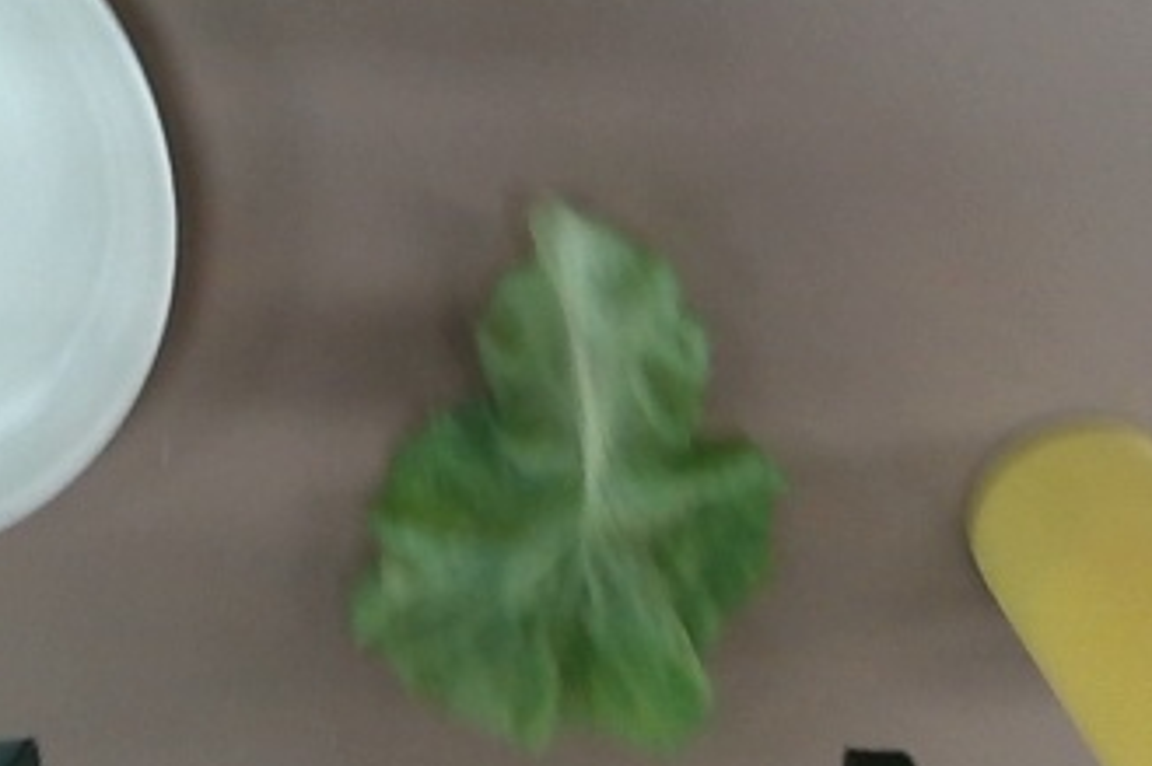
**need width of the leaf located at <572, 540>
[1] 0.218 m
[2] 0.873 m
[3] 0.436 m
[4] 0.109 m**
4

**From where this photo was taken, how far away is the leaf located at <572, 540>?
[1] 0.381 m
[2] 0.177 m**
1

